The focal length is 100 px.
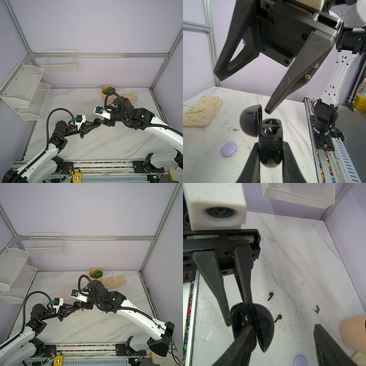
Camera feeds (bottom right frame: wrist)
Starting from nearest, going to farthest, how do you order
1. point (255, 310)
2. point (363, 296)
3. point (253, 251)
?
1. point (255, 310)
2. point (253, 251)
3. point (363, 296)

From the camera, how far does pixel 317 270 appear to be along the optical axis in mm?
517

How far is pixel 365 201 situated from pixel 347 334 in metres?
0.60

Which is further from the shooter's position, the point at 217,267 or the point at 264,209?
the point at 264,209

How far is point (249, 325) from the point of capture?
9.3cm

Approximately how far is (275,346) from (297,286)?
22.7 cm

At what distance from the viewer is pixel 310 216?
0.69 metres

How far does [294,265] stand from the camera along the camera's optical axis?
49.5 centimetres

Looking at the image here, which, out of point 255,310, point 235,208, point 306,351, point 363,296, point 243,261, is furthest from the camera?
point 363,296

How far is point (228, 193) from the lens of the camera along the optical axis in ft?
0.20

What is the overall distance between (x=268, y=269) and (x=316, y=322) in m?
0.29

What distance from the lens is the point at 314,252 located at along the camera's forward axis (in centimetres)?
55.9

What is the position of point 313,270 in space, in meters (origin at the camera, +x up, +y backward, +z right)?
(0.018, -0.509, 0.201)

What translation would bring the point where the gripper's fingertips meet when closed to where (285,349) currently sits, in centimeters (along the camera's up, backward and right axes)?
(-18.9, -25.8, 3.0)

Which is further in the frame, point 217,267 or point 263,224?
point 263,224

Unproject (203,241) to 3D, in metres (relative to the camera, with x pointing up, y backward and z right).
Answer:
(0.034, -0.117, -0.076)

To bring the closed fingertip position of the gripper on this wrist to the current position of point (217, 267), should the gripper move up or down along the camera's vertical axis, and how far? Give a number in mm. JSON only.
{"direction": "up", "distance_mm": 55}

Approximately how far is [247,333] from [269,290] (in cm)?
33.4

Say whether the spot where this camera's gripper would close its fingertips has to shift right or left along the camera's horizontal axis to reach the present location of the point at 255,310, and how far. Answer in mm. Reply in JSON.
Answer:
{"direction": "left", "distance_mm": 25}

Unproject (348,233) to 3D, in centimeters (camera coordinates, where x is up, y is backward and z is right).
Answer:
(23.1, -57.1, 44.1)

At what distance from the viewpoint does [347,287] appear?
20.48 inches

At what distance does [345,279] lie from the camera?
538 millimetres

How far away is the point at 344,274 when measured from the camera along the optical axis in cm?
55.2

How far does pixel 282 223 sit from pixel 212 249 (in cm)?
54.1

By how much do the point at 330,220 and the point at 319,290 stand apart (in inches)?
20.20

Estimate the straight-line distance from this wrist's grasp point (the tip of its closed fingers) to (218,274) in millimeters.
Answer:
85

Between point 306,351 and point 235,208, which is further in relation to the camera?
point 306,351
